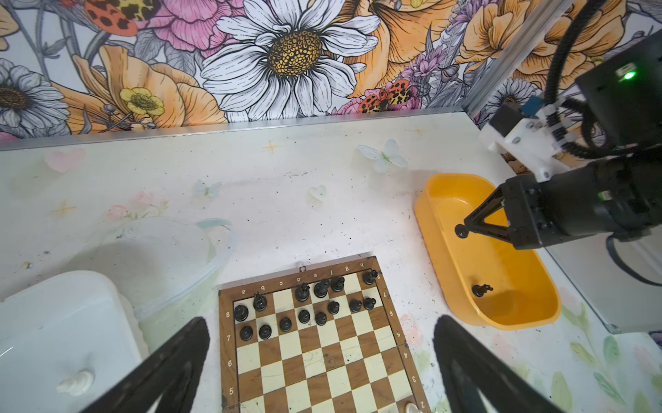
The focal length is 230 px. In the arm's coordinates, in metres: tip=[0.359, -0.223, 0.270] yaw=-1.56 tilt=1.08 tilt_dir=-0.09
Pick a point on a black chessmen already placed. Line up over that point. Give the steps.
Black chessmen already placed: pixel (304, 317)
Spot straight below the gripper: (285, 359)
Error right in the picture ≈ 0.020 m
Error up in the picture ≈ 0.045 m
Picture right, in the arm's axes = (cos(yaw), sin(yaw)) = (cos(-1.56), sin(-1.56)) = (0.011, -1.000)
Picture up, in the arm's axes = (-sin(yaw), cos(yaw)) = (1.000, 0.011)
Move = error right × picture right + error up × picture up = 0.020 × (0.011, -1.000) + 0.045 × (1.000, 0.011) = (0.045, -0.020) m
New position = tip + move = (0.359, -0.223) + (0.045, -0.020) = (0.404, -0.243) m
Distance to move = √(0.045² + (-0.020)²) = 0.049 m
Lined up to begin with (within 0.02 m)? 0.049 ≥ 0.02, so no
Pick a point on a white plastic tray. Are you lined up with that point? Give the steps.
White plastic tray: pixel (53, 286)
Spot straight below the gripper: (285, 359)
Error right in the picture ≈ -0.252 m
Error up in the picture ≈ 0.062 m
Picture right, in the arm's axes = (cos(yaw), sin(yaw)) = (cos(-1.56), sin(-1.56)) = (0.011, -1.000)
Picture up, in the arm's axes = (-sin(yaw), cos(yaw)) = (1.000, 0.011)
Move = error right × picture right + error up × picture up = -0.252 × (0.011, -1.000) + 0.062 × (1.000, 0.011) = (0.059, 0.253) m
New position = tip + move = (0.359, -0.223) + (0.059, 0.253) = (0.418, 0.030) m
Distance to move = √(0.059² + 0.253²) = 0.260 m
Lined up (within 0.02 m)? 0.260 ≥ 0.02, so no
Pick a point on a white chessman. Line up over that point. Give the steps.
White chessman: pixel (76, 382)
Spot straight below the gripper: (285, 359)
Error right in the picture ≈ -0.219 m
Error up in the picture ≈ -0.018 m
Picture right, in the arm's axes = (cos(yaw), sin(yaw)) = (cos(-1.56), sin(-1.56)) = (0.011, -1.000)
Picture up, in the arm's axes = (-sin(yaw), cos(yaw)) = (1.000, 0.011)
Move = error right × picture right + error up × picture up = -0.219 × (0.011, -1.000) + (-0.018) × (1.000, 0.011) = (-0.020, 0.219) m
New position = tip + move = (0.359, -0.223) + (-0.020, 0.219) = (0.339, -0.004) m
Distance to move = √((-0.020)² + 0.219²) = 0.220 m
Lined up to begin with (within 0.02 m)? 0.220 ≥ 0.02, so no
